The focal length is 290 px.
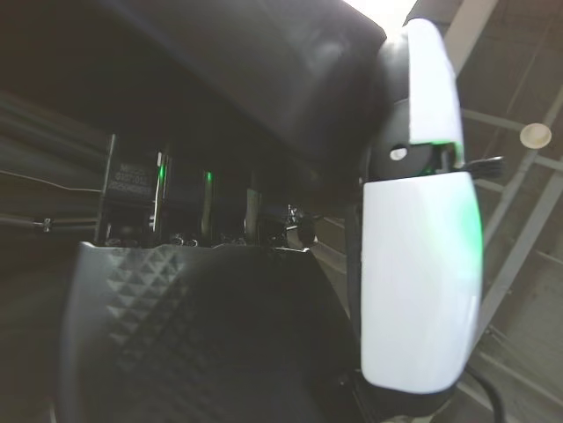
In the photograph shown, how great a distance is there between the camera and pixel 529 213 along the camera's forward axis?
6.413 feet

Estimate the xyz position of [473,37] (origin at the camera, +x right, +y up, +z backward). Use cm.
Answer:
(123.6, 131.7, -192.1)

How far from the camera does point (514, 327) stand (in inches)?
82.13

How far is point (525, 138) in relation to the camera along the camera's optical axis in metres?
1.821

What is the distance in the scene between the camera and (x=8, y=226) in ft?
1.462

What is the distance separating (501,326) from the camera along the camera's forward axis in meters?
2.108

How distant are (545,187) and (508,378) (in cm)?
140.6

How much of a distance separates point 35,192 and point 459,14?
2.594 metres

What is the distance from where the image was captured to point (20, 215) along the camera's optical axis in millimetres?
461

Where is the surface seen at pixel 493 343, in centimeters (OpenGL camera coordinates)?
(150.5, -82.0, -212.7)

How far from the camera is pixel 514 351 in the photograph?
6.888 ft

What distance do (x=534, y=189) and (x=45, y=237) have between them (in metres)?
2.532

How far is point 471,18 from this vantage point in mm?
1928

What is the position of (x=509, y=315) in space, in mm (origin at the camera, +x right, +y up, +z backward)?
(1593, -607, -2088)

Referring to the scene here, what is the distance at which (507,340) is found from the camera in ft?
6.913
